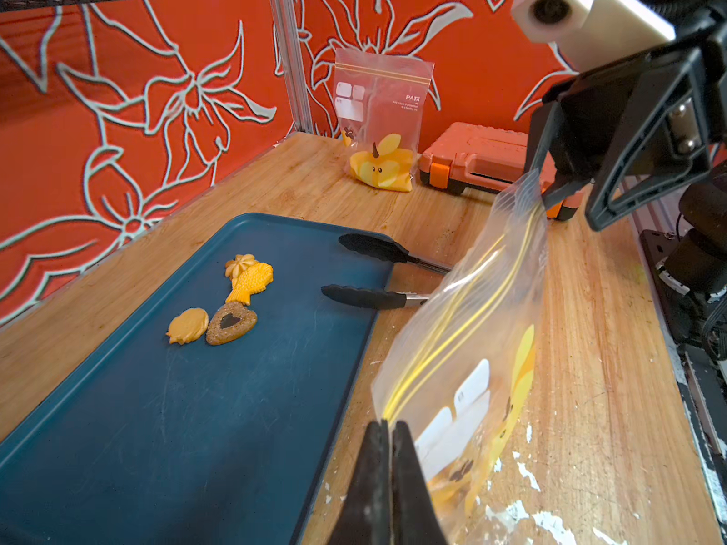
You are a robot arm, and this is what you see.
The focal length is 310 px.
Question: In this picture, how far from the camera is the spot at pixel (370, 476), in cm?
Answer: 7.3 centimeters

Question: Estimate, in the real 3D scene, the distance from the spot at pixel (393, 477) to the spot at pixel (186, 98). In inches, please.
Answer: 25.8 inches

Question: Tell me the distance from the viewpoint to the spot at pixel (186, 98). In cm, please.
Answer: 54.9 centimeters

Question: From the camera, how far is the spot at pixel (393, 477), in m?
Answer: 0.075 meters

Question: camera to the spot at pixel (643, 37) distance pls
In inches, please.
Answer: 6.2 inches

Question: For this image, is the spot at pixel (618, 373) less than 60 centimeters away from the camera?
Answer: yes

